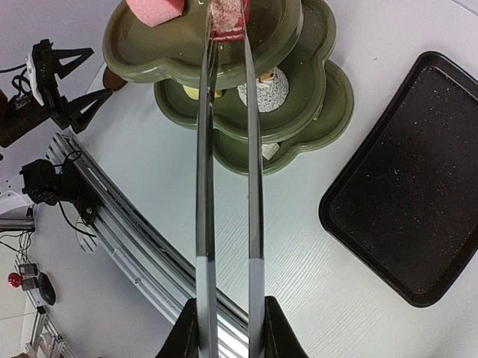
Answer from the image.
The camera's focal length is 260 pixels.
**Question:** If someone wants the gripper to touch the pink cake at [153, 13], which way, right or left, should they move it in the camera's view?
**Answer:** left

**Question:** Suppose a robot must pull the pink cake, not push it, so it ends up further off-centre in the image. Which side of the pink cake should the gripper hold, right or left?
**Answer:** left

